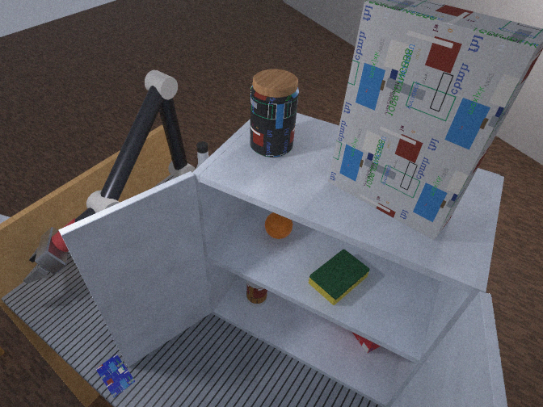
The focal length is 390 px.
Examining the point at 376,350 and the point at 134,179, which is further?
the point at 134,179

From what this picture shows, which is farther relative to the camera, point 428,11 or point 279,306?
point 279,306

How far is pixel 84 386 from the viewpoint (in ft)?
4.851

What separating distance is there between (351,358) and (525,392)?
1.297 meters

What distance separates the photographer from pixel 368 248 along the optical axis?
578 mm

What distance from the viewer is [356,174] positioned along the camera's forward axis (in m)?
0.616

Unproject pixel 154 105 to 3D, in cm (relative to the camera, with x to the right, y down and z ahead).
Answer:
(-28.5, -23.9, 92.7)

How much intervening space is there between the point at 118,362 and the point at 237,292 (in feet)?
1.079

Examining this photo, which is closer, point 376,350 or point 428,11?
point 428,11

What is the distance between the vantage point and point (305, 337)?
0.948m

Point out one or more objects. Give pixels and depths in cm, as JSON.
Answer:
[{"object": "jar", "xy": [273, 112], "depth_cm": 63.9}, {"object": "card", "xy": [115, 375], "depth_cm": 86.6}, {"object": "sponge", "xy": [338, 276], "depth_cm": 77.3}, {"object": "box", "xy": [427, 105], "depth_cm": 48.5}]

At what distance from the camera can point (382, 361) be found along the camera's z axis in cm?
91.7

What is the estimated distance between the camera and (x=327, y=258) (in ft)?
2.752

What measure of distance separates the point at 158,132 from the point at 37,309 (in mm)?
619

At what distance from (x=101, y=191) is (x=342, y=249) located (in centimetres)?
56.5

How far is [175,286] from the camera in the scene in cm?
82.0

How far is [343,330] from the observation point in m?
0.967

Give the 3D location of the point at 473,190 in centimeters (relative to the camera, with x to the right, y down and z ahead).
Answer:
(34.1, -2.1, 67.1)
